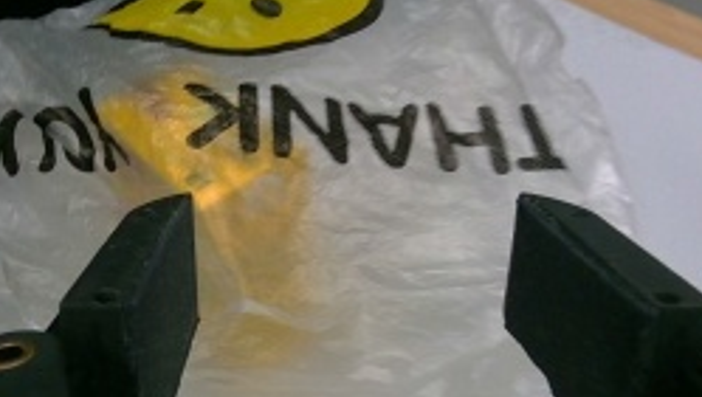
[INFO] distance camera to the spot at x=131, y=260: 78mm.
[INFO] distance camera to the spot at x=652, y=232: 313mm.
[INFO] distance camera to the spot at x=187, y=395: 234mm.
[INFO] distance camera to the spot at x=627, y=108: 389mm.
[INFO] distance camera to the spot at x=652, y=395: 75mm.
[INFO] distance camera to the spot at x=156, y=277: 78mm.
